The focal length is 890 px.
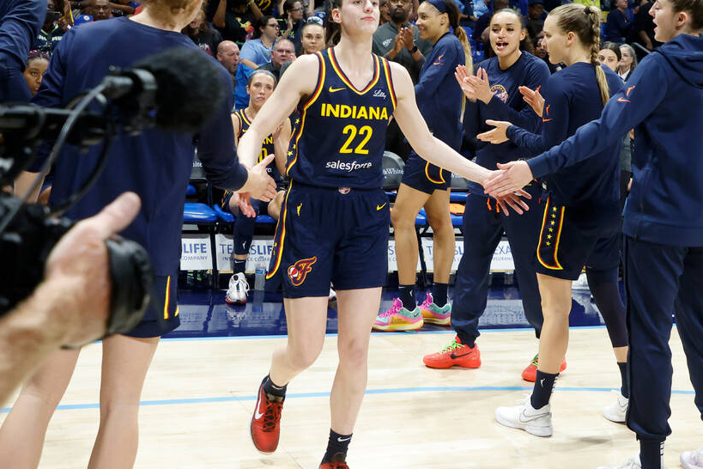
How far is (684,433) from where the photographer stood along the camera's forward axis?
4.73m

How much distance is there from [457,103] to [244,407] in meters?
2.87

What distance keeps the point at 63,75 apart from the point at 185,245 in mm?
5008

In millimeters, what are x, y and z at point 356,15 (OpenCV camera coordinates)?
(21, -895, 3624)

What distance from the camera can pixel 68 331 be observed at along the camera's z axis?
3.39 feet

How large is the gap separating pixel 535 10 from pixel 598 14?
9.52 m

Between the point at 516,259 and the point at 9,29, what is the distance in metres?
3.20

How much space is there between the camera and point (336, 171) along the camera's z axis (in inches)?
144

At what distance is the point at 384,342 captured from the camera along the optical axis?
616 centimetres

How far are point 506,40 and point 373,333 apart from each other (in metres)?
2.27

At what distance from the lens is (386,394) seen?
502 cm

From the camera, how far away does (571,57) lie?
15.2ft

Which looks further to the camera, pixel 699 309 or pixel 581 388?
pixel 581 388

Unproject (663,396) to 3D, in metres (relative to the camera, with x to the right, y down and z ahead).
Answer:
(1.29, 0.67, 3.74)

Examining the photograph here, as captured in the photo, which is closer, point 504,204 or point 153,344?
point 153,344

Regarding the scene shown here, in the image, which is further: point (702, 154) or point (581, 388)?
point (581, 388)

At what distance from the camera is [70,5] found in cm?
935

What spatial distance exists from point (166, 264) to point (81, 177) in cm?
37

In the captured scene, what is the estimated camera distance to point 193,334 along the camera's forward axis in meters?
6.05

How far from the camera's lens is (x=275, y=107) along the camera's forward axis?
360 cm

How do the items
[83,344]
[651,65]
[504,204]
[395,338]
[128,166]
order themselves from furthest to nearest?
[395,338] > [504,204] > [651,65] > [128,166] > [83,344]

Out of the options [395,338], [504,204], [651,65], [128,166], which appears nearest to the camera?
[128,166]

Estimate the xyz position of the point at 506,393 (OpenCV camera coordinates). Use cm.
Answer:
(89, 91, 516)
